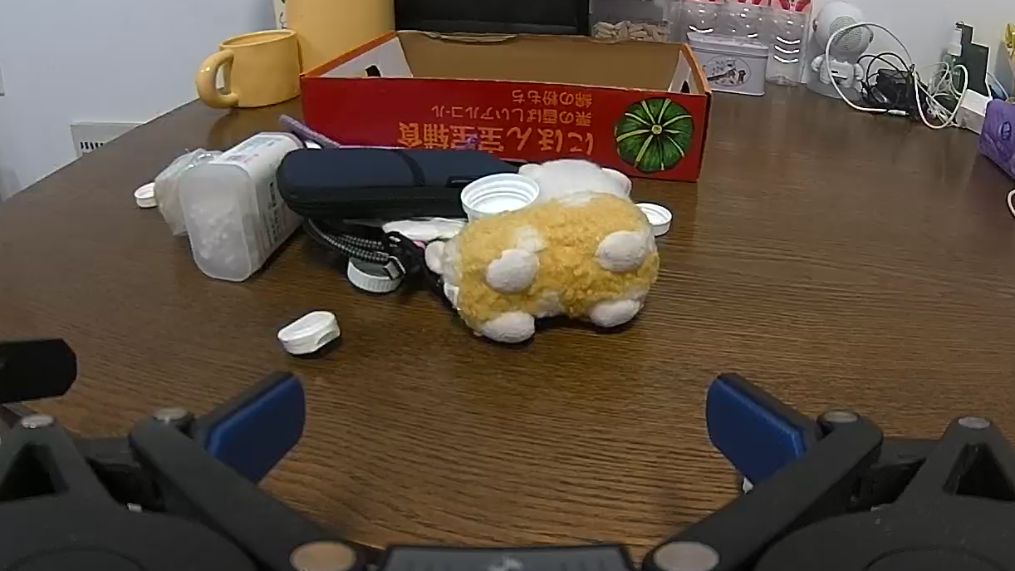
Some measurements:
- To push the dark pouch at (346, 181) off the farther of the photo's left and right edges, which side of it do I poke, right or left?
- left
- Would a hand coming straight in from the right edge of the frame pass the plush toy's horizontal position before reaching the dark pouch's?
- yes
